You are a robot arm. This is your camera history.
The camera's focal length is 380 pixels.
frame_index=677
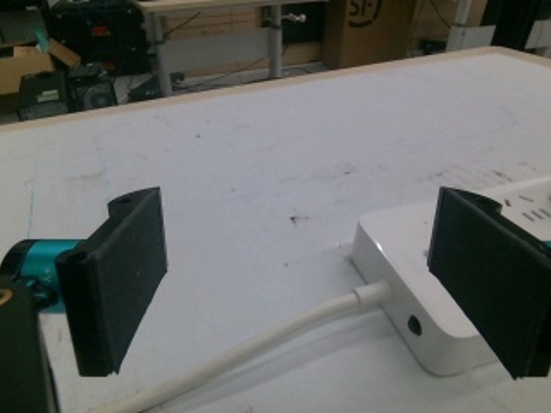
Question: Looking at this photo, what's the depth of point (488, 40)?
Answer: It's roughly 78.7 in from the lens.

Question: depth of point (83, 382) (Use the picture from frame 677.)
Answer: Approximately 6.6 in.

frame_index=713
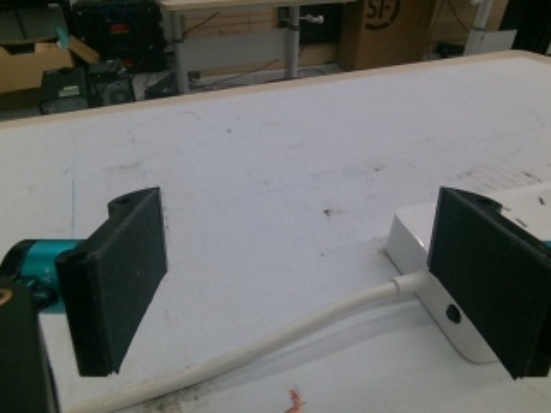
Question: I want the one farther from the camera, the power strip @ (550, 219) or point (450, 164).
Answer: Point (450, 164), I'd say.

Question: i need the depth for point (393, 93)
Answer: 18.1 in or so.

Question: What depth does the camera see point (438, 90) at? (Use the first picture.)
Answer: 18.2 in, roughly.

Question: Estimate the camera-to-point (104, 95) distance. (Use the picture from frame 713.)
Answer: 59.6 in.

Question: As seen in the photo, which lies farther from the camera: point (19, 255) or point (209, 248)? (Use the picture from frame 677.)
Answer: Point (209, 248) is deeper.

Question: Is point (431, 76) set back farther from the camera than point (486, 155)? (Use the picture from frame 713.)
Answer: Yes.

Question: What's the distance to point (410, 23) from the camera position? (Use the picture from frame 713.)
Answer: 99.0 in from the camera.

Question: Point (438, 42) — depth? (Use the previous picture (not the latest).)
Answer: It's about 106.9 in away.

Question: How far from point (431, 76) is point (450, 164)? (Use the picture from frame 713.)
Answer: I get 9.5 in.

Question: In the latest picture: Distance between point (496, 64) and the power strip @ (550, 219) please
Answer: About 17.4 in.

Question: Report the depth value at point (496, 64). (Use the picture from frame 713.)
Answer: Close to 22.1 in.

